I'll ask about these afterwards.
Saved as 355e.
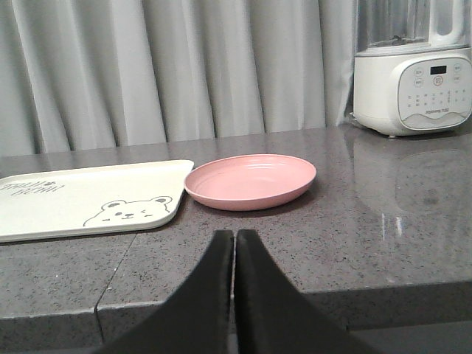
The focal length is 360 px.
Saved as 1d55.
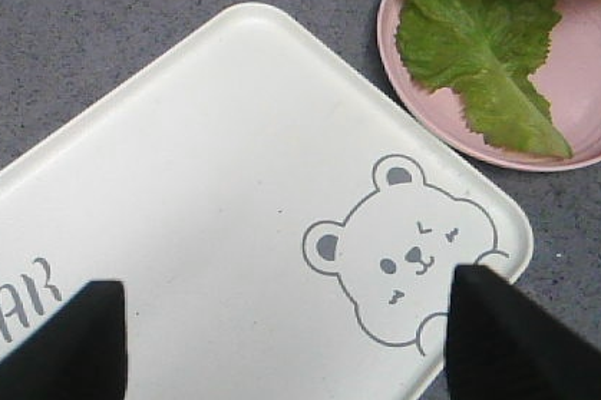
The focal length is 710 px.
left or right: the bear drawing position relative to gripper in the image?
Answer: right
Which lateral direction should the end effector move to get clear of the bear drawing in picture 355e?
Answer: right
